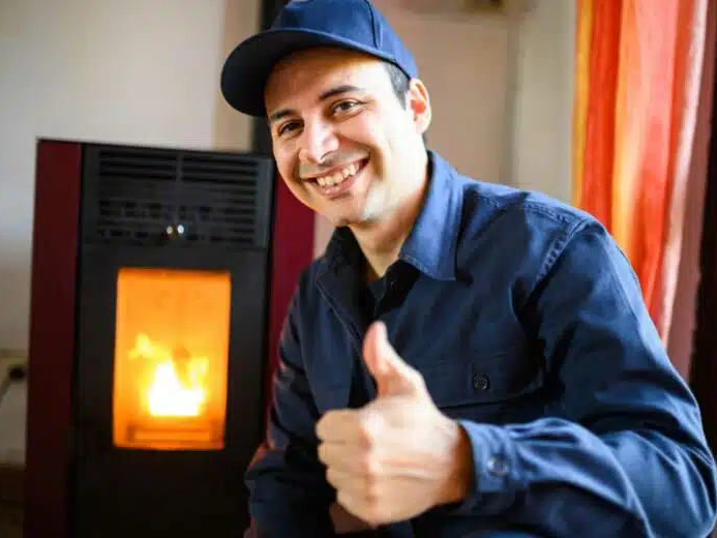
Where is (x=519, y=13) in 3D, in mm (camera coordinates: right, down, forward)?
(459, -725, 1732)

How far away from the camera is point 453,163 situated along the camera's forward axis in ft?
5.78

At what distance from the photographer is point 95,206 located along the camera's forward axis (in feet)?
4.07

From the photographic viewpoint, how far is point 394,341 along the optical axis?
83 cm

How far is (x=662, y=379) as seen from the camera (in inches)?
24.5

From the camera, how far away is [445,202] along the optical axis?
85 centimetres

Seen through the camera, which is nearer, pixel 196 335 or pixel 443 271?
pixel 443 271

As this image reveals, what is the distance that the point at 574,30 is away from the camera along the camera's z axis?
152 centimetres

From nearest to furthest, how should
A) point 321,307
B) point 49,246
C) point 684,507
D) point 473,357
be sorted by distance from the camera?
point 684,507
point 473,357
point 321,307
point 49,246

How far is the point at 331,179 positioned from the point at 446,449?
0.43 metres

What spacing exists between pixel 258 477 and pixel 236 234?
499 millimetres

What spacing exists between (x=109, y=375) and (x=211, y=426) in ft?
0.78

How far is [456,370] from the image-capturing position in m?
0.78

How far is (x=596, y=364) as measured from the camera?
0.65 meters

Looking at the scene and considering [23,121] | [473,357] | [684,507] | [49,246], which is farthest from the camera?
[23,121]

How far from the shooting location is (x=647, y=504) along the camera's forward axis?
0.58 metres

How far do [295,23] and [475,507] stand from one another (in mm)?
614

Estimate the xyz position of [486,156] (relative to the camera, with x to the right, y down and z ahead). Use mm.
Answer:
(370, -324, 1760)

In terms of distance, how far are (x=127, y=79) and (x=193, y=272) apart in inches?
27.3

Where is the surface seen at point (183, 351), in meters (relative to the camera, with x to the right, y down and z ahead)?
(-0.37, 0.18, 1.32)

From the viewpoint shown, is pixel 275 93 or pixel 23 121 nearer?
pixel 275 93

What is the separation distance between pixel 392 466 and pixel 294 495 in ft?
1.64

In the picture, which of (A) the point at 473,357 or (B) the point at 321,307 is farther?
(B) the point at 321,307
